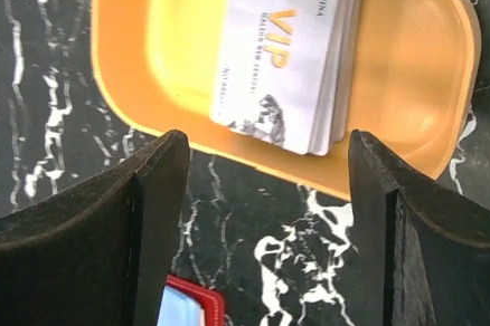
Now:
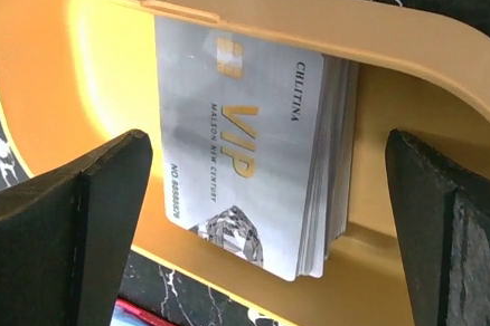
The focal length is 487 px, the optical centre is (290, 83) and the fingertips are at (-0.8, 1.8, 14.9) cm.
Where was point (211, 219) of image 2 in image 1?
[248, 111]
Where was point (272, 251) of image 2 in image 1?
[292, 129]
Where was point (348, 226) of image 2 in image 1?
[345, 131]
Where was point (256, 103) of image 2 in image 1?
[295, 7]
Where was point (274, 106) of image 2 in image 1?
[307, 7]
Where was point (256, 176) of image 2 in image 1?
[288, 65]
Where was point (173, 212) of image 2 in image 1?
[218, 112]
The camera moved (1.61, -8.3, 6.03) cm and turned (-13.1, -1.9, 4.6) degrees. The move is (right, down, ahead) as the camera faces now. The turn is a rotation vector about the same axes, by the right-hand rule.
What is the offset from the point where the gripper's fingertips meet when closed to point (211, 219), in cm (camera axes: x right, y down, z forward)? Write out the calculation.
Same point in image 1: (248, 111)
Lens distortion: small
Without the rotation = (248, 111) rotated by (13.1, 1.9, -4.6) degrees = (262, 2)
Parallax in y = 2 - 219 = -217 px
Pixels from centre = 2 - 83 = -81 px
Depth = (focal length * move down - pixels from centre * move ahead) / parallax = (487 * (-8.3) - (-81) * 6.03) / (-217) = (-4042.1 - (-488.43)) / (-217) = -3553.67 / (-217) = 16.4 cm
Right of the camera = (x - centre x) * depth / focal length = (211 - 290) * 16.4 / 487 = -2.7 cm
Down from the camera = (y - centre y) * depth / focal length = (219 - 83) * 16.4 / 487 = 4.6 cm
Offset = (right, down, depth) - fingertips = (-2.7, 4.6, 16.4) - (-0.8, 1.8, 14.9) = (-1.9, 2.8, 1.5) cm
Is that point where the fingertips would close? no
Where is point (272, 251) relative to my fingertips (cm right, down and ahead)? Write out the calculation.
Same point in image 1: (292, 129)
Lens distortion: small
Without the rotation = (292, 129) rotated by (13.1, 1.9, -4.6) degrees = (307, 16)
Parallax in y = 16 - 251 = -235 px
Pixels from centre = 16 - 83 = -67 px
Depth = (focal length * move down - pixels from centre * move ahead) / parallax = (487 * (-8.3) - (-67) * 6.03) / (-235) = (-4042.1 - (-404.01)) / (-235) = -3638.09 / (-235) = 15.5 cm
Right of the camera = (x - centre x) * depth / focal length = (272 - 290) * 15.5 / 487 = -0.6 cm
Down from the camera = (y - centre y) * depth / focal length = (251 - 83) * 15.5 / 487 = 5.3 cm
Offset = (right, down, depth) - fingertips = (-0.6, 5.3, 15.5) - (-0.8, 1.8, 14.9) = (0.2, 3.5, 0.6) cm
Is that point where the fingertips would close? no
